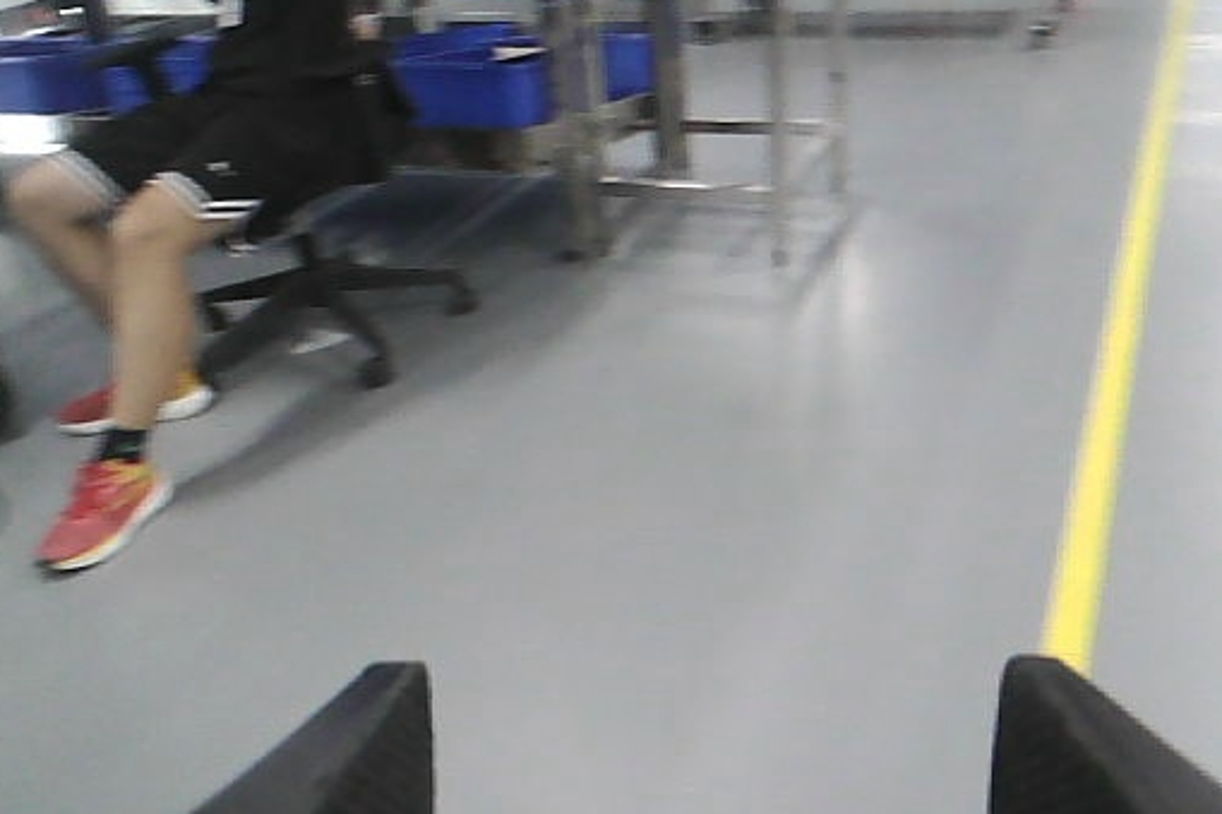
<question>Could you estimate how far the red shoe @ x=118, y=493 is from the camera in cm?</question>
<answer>Depth: 185 cm.</answer>
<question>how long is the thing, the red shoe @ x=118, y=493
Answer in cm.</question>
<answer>It's about 22 cm long.</answer>
